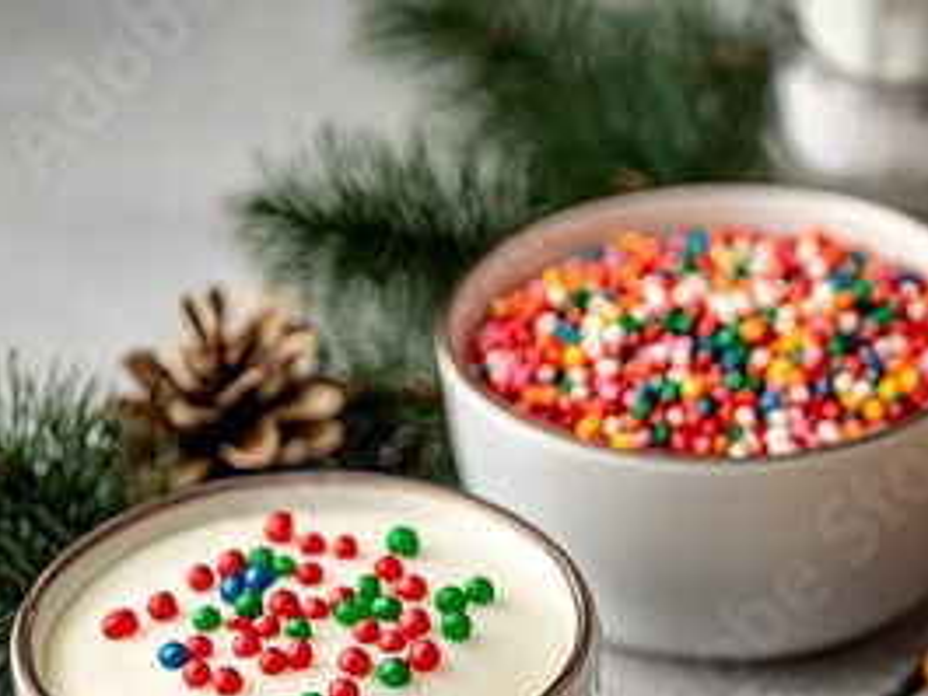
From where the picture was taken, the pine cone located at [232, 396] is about 90.2 cm away.
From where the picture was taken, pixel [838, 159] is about 102.3 cm away.
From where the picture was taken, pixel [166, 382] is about 90.3 cm away.
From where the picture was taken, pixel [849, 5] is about 99.7 cm away.
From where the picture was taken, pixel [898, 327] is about 92.3 cm away.
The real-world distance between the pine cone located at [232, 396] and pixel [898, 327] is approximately 15.1 cm.
